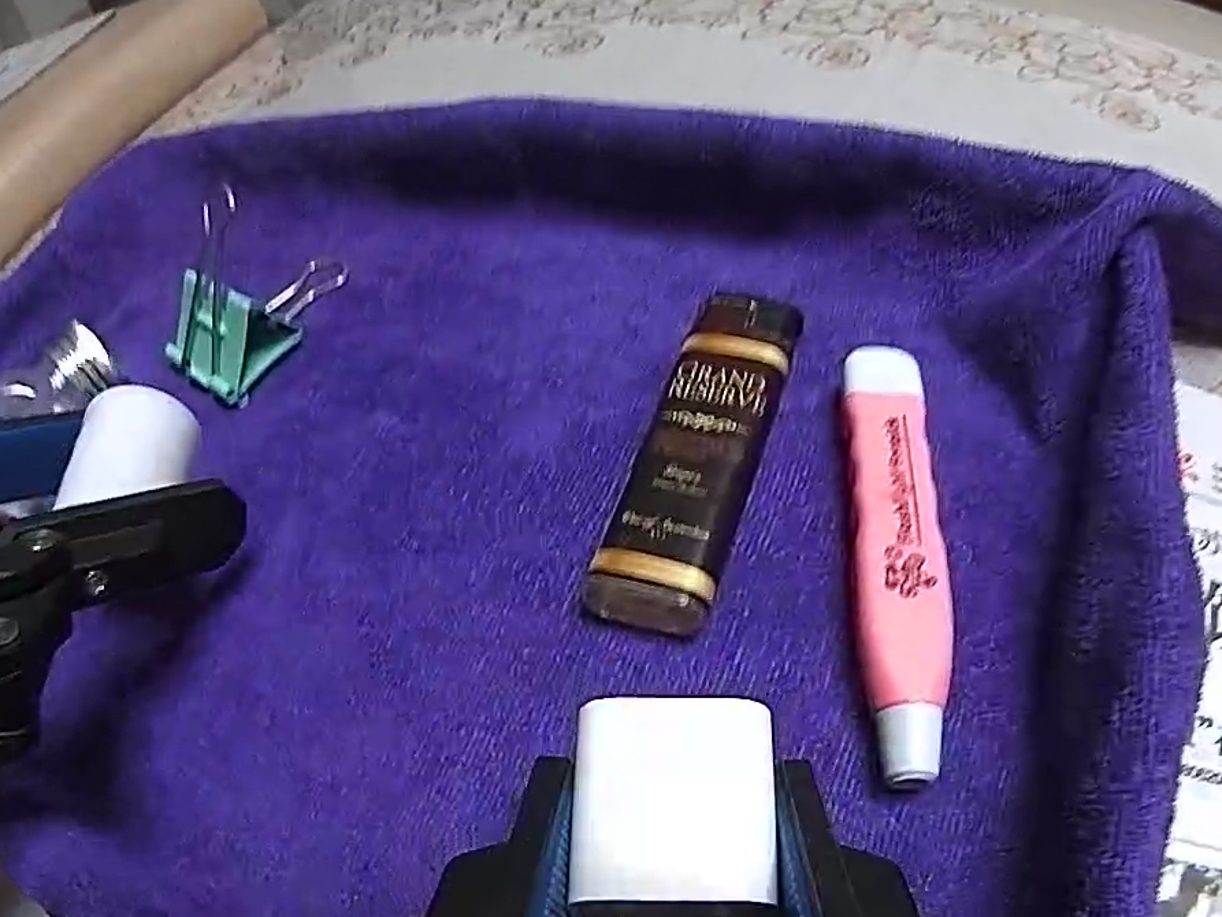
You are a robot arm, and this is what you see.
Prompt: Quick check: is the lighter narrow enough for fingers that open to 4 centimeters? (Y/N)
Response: Y

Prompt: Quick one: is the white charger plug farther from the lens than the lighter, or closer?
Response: closer

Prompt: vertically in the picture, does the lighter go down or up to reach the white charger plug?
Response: down

